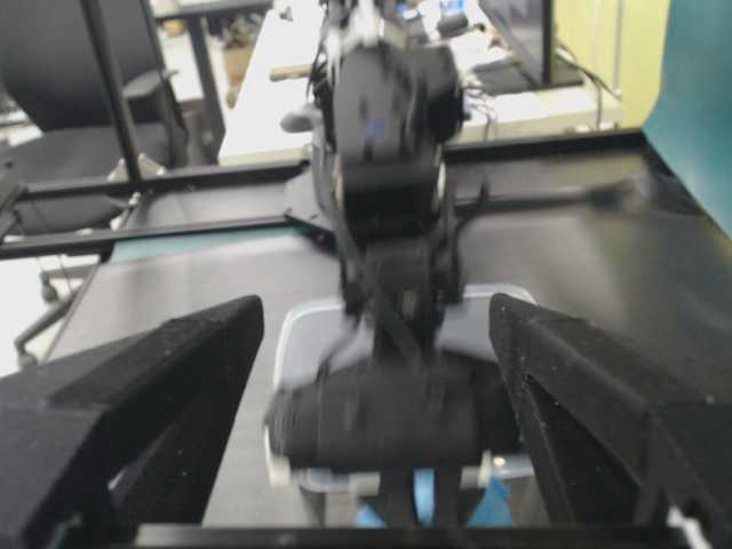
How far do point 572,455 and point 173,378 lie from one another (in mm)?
65

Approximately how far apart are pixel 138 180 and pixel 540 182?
1.550ft

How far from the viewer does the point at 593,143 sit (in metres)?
0.88

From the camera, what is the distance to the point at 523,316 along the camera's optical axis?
0.13 metres

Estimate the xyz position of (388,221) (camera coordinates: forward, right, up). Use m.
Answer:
(0.359, 0.013, 0.031)

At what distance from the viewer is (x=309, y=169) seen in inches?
34.52

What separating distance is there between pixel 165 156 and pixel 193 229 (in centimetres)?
92.9

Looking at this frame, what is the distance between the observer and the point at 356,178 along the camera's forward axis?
0.35 metres

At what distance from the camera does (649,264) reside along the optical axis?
678 mm

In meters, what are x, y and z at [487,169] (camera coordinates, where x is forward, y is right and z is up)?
(0.851, 0.145, 0.132)

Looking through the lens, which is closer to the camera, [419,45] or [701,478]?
[701,478]

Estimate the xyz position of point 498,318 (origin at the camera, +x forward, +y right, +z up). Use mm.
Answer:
(147, 27, -7)

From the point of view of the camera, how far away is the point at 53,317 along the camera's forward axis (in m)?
1.76

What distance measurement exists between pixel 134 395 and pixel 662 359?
7.0cm

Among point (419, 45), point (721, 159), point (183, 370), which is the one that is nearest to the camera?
point (183, 370)

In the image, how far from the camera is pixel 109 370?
0.10 meters

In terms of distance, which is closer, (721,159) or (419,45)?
(419,45)

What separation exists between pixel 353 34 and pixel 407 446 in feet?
0.67

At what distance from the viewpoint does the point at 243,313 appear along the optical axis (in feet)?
0.46

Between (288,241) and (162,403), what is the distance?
0.66 m

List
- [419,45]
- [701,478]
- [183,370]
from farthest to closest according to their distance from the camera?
[419,45] > [183,370] > [701,478]

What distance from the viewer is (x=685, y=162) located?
2.571 ft

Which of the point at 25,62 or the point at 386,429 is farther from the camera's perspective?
the point at 25,62
